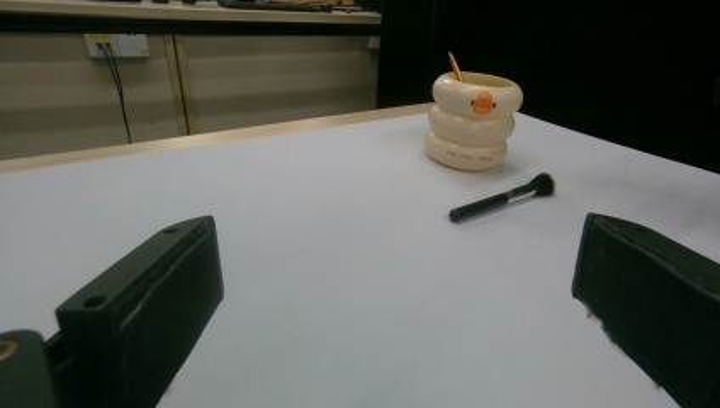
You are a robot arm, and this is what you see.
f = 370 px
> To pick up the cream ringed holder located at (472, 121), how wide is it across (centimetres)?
I'd say 9.5 centimetres.
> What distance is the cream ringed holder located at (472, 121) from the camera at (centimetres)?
40.7 centimetres or so.
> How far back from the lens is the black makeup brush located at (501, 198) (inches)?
About 14.4 inches.
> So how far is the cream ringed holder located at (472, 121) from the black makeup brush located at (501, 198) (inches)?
Just about 3.8 inches.
